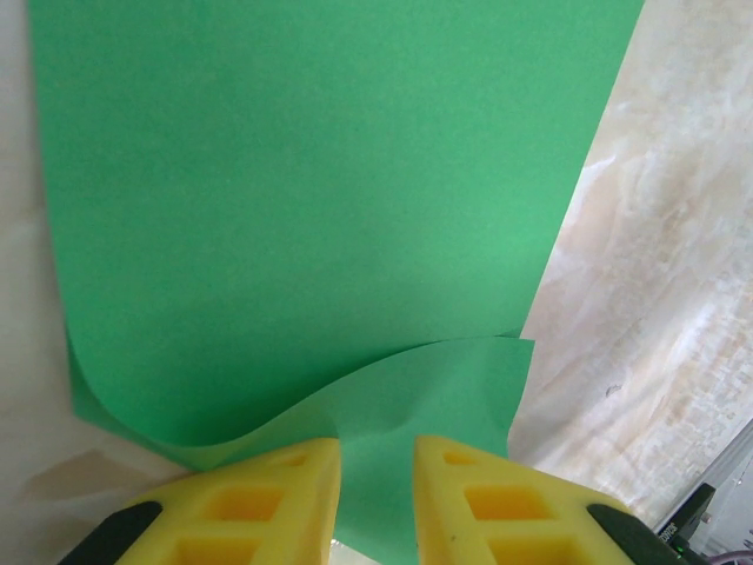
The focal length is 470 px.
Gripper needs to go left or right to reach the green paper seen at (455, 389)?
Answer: Easy: right.
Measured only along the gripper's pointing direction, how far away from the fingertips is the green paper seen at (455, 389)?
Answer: Around 2.1 centimeters forward.
